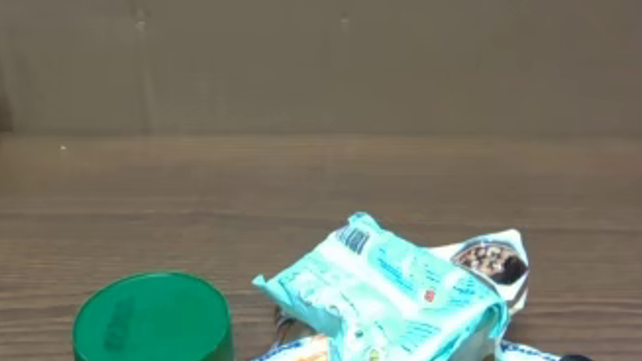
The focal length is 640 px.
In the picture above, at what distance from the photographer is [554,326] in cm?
39.0

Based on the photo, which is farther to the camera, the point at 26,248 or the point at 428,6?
the point at 428,6

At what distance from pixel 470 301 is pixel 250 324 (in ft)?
0.485

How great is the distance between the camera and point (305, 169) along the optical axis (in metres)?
0.562

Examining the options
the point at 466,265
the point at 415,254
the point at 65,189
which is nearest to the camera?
the point at 415,254

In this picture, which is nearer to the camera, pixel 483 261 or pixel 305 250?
pixel 483 261

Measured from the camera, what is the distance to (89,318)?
0.256m

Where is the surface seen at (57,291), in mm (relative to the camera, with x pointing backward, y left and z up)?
(-401, 172, -73)

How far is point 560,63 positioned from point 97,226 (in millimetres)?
430

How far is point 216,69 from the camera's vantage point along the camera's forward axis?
23.57 inches

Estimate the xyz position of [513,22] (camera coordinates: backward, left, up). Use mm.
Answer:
(-582, -168, 140)

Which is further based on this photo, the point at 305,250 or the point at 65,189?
the point at 65,189

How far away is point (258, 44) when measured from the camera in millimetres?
588

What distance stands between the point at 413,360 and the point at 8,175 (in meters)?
0.425

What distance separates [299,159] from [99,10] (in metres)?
0.234

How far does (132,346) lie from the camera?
0.244m

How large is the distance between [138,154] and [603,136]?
1.430 feet

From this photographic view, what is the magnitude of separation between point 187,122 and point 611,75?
39.5 centimetres

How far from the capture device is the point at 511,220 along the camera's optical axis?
49.3 centimetres

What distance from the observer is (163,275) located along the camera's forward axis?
0.281m

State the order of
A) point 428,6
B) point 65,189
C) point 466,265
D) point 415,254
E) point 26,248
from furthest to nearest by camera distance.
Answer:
point 428,6 > point 65,189 > point 26,248 > point 466,265 > point 415,254

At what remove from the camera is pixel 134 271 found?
0.423m

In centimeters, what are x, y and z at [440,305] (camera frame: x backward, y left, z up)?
(-29.2, -5.1, -5.5)
